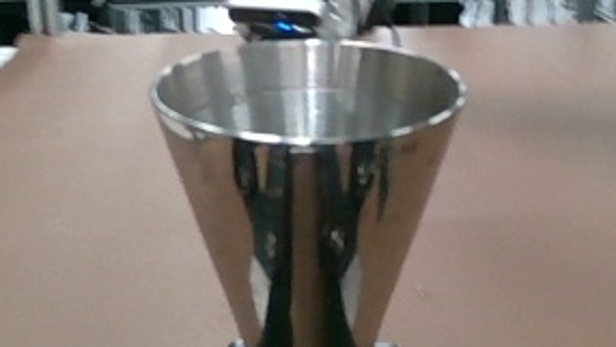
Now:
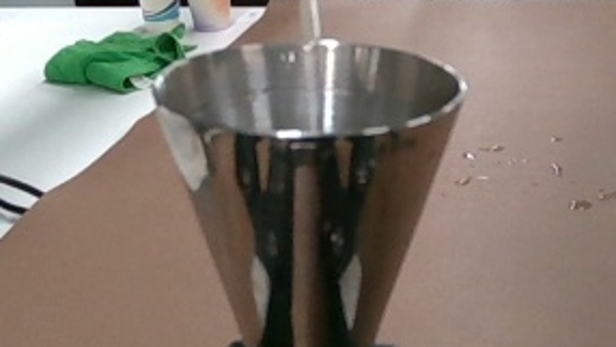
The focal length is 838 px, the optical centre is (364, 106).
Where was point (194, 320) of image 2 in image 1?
[3, 299]
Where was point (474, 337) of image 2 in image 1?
hidden
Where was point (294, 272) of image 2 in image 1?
moved
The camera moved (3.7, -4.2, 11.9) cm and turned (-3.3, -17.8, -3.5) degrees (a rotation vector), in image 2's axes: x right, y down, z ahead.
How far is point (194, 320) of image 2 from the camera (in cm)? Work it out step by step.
Same point in image 1: (3, 299)
Lens distortion: small
With the camera's turn undone = (3, 299) rotated by (3.3, 17.8, 3.5) degrees = (277, 223)
Parallax in y = 223 - 320 = -97 px
Pixels from centre = 223 - 106 = 117 px
Depth = (focal length * move down - pixels from centre * move ahead) / parallax = (838 * (-4.2) - 117 * 11.9) / (-97) = (-3519.6 - 1392.3) / (-97) = -4911.9 / (-97) = 50.6 cm
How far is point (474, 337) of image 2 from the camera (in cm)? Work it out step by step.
Same point in image 1: hidden, so can't triangulate
Depth by eye ≈ 47.8 cm
